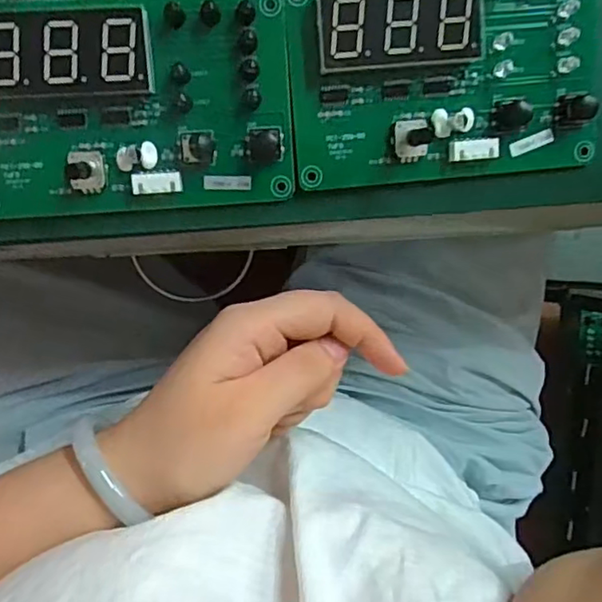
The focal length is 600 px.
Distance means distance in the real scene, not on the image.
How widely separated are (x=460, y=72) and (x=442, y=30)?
0.061 feet

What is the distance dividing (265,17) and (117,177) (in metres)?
0.082

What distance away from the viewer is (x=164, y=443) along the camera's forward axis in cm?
22.9

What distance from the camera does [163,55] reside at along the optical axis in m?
0.218

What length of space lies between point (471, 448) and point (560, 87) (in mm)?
261

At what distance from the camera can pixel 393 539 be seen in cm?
23.0

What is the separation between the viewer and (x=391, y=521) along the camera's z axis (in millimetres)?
240

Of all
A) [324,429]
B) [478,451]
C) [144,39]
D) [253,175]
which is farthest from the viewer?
[478,451]

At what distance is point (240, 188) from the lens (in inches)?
9.20

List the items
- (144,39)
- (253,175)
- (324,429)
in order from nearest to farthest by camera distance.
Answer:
(144,39) → (253,175) → (324,429)

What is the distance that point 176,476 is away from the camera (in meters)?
0.226

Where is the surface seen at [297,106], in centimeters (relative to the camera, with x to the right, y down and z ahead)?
(-0.1, -7.4, 22.8)

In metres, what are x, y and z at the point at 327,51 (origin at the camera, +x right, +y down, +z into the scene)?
(0.010, -0.091, 0.217)

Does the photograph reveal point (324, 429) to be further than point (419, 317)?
No

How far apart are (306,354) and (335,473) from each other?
0.201 feet

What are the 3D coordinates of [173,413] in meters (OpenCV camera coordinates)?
(-0.049, 0.044, 0.232)

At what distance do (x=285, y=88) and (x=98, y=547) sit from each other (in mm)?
180

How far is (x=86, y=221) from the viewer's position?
0.768 feet

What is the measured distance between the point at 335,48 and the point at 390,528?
0.601ft

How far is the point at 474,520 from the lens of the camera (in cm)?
35.1

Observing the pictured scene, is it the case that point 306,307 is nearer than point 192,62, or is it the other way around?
point 192,62

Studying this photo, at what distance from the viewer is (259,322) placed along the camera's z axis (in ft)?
0.802

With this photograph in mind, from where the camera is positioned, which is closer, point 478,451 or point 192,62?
point 192,62
